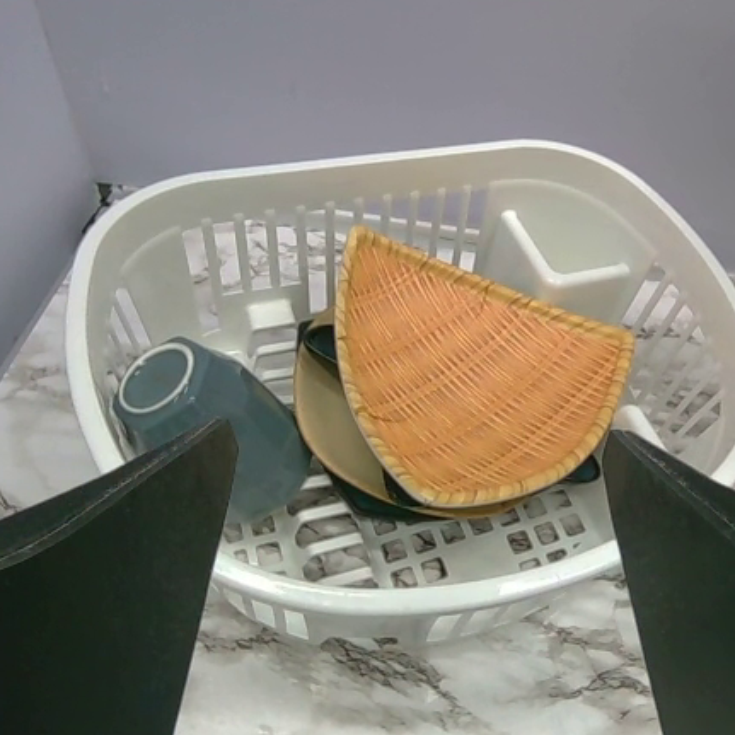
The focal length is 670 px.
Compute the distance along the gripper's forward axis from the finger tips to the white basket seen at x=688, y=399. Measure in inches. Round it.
8 inches from the fingertips.
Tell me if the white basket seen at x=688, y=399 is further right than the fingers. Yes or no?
Yes.
